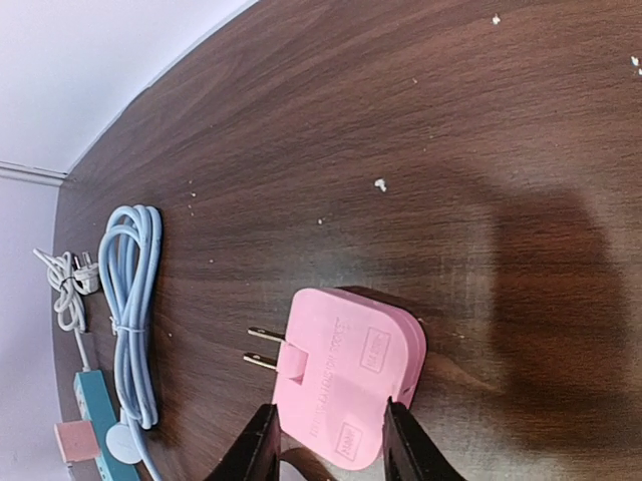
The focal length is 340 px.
Input: Determine the left-right offset of the teal power strip at (92, 396) from the fingertips.
(A) right: 26.3 centimetres
(B) left: 26.3 centimetres
Output: B
Input: Forward distance along the tool axis, fingertips to the plug at (85, 275)?
(A) 47.1 centimetres
(B) 19.3 centimetres
(C) 30.1 centimetres
Output: B
Input: how much do we translate the arm in the plane at right angles to the fingers to target the pink adapter at (353, 350)
Give it in centimeters.
Output: Right: 0.8 centimetres, up: 0.5 centimetres.
Input: Along the gripper frame's vertical axis, how far is the teal power strip at (92, 396) from where the gripper points?
(A) up: 19.1 centimetres
(B) down: 19.1 centimetres
Output: B
Input: how far do I still have to push forward to be even with the pink adapter at (353, 350)
Give it in centimeters.
Output: 2.7 centimetres.
Input: Along the gripper's pointing direction, how far is the fingertip plane from the teal power strip at (92, 396)?
(A) 8.9 centimetres
(B) 19.5 centimetres
(C) 13.1 centimetres
Output: C
Input: Sideways distance, fingertips to the plug at (85, 275)?
(A) right: 25.6 centimetres
(B) left: 25.6 centimetres
Output: B
